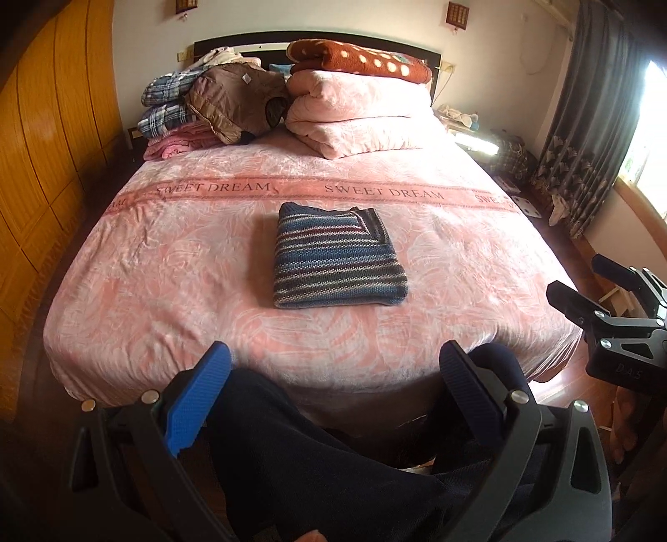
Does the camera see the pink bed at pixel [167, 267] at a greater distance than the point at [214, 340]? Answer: yep
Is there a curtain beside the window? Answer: Yes, a dark curtain hangs beside the window.
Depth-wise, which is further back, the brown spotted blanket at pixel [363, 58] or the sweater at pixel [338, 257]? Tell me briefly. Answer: the brown spotted blanket
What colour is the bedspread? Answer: Pink
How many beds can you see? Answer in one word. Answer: One
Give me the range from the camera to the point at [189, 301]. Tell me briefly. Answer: Close to 0.449 m.
